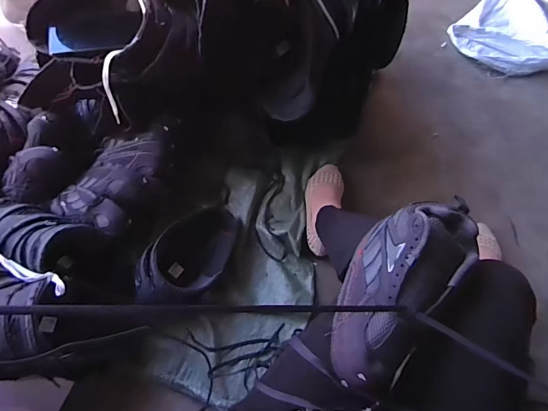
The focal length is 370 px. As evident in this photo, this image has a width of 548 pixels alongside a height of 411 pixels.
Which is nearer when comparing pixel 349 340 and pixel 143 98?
pixel 349 340

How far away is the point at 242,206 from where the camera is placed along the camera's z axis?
940 mm

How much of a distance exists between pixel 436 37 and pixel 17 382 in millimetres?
1441

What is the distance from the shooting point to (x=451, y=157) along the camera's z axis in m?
0.99

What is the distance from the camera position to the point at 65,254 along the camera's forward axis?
79.0cm

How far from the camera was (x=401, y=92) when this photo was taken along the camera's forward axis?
3.426ft

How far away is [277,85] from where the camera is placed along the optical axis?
0.75m

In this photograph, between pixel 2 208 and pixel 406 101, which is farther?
pixel 406 101

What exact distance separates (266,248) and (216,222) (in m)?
0.14

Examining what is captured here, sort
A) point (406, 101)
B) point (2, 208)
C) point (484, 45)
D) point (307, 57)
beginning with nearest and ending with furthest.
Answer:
point (307, 57) < point (2, 208) < point (406, 101) < point (484, 45)

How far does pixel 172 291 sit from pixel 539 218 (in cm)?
105.1

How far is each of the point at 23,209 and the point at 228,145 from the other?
46.4 cm

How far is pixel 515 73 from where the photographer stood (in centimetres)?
115.8

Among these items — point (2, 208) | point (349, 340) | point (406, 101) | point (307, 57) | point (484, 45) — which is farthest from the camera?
point (484, 45)

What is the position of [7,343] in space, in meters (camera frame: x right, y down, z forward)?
(-0.423, 0.218, 0.594)

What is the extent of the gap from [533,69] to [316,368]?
3.972 feet

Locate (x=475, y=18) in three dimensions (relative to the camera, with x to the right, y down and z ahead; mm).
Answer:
(661, -616, 1193)

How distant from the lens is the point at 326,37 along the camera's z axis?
0.69 meters

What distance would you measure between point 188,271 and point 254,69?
497 millimetres

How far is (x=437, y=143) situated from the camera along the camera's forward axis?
99.7cm

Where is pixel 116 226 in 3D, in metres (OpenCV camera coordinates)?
(-0.335, 0.045, 0.789)

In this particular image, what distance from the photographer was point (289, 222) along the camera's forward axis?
0.92m

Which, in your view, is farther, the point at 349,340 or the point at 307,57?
the point at 307,57
